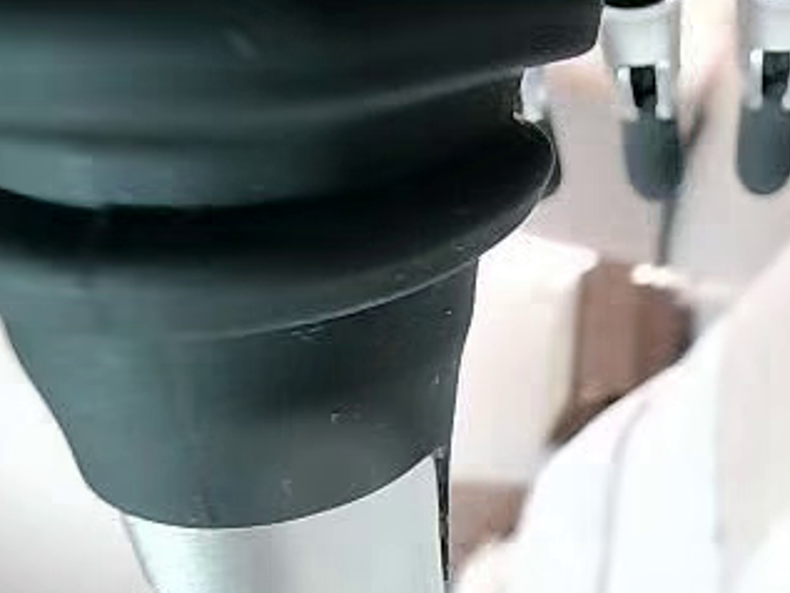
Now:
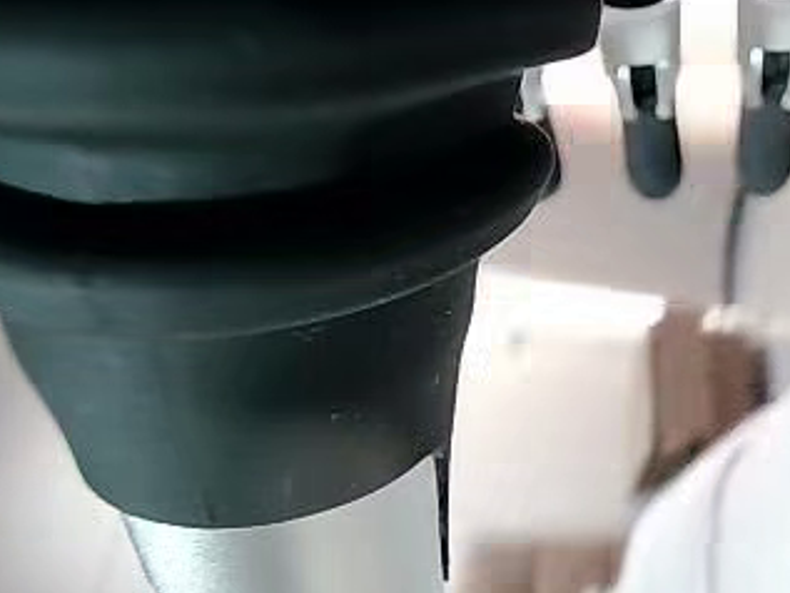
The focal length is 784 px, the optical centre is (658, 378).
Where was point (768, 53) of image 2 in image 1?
on the gripper
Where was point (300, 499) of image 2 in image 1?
on the gripper
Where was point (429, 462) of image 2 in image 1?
on the gripper
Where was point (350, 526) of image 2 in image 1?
on the gripper
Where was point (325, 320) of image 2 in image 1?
on the gripper
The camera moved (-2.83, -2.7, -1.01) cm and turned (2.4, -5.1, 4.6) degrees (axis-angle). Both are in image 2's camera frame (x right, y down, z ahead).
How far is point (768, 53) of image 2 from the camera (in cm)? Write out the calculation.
In image 1: it moves with the camera, so can't triangulate
Depth by eye: about 15.8 cm
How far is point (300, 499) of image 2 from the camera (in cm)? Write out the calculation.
In image 1: it moves with the camera, so can't triangulate
Depth by eye: about 6.3 cm
